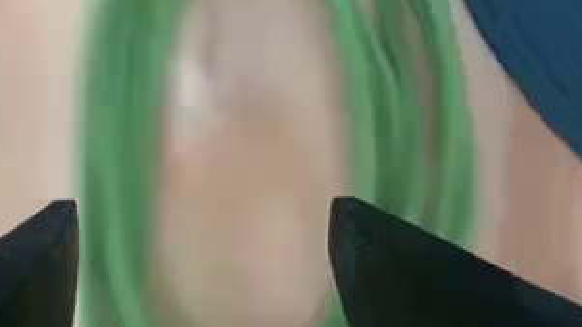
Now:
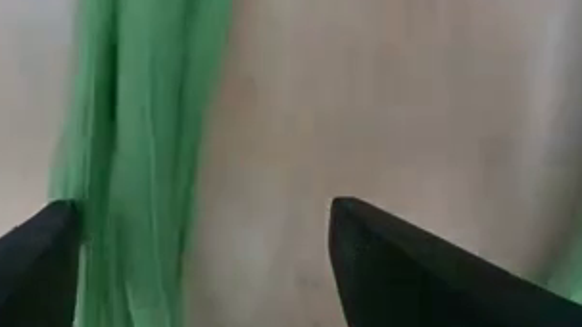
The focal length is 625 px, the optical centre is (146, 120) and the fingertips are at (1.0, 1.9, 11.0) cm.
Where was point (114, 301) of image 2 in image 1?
[106, 280]
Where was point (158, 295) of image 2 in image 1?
[135, 281]
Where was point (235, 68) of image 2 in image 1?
[166, 157]
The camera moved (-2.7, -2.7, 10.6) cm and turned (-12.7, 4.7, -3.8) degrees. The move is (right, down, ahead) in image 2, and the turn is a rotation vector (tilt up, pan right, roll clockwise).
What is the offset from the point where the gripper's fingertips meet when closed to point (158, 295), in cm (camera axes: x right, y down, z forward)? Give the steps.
Match in image 1: (135, 281)
Lens distortion: small
Corrected for the turn = (135, 281) rotated by (12.7, -4.7, 3.8) degrees = (79, 137)
Shift in y = 137 - 295 = -158 px
Pixels from centre = 137 - 120 = 17 px
Depth = (focal length * move down - pixels from centre * move ahead) / shift = (625 * (-2.7) - 17 * 10.6) / (-158) = (-1687.5 - 180.2) / (-158) = -1867.7 / (-158) = 11.8 cm
Right of the camera = (x - centre x) * depth / focal length = (158 - 146) * 11.8 / 625 = 0.2 cm
Down from the camera = (y - centre y) * depth / focal length = (295 - 120) * 11.8 / 625 = 3.3 cm
From the fingertips = (right, down, depth) - fingertips = (0.2, 3.3, 11.8) - (1.0, 1.9, 11.0) = (-0.8, 1.4, 0.8) cm
Between the fingers? maybe
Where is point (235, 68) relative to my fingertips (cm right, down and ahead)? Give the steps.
Match in image 1: (166, 157)
Lens distortion: small
Corrected for the turn = (166, 157) rotated by (12.7, -4.7, 3.8) degrees = (117, 17)
Shift in x = 117 - 235 = -118 px
Pixels from centre = 117 - 146 = -29 px
Depth = (focal length * move right - pixels from centre * move ahead) / shift = (625 * (-2.7) - (-29) * 10.6) / (-118) = (-1687.5 - (-307.4)) / (-118) = -1380.1 / (-118) = 11.7 cm
Right of the camera = (x - centre x) * depth / focal length = (235 - 146) * 11.7 / 625 = 1.7 cm
Down from the camera = (y - centre y) * depth / focal length = (68 - 120) * 11.7 / 625 = -1.0 cm
From the fingertips = (right, down, depth) - fingertips = (1.7, -1.0, 11.7) - (1.0, 1.9, 11.0) = (0.7, -2.9, 0.7) cm
Between the fingers? no
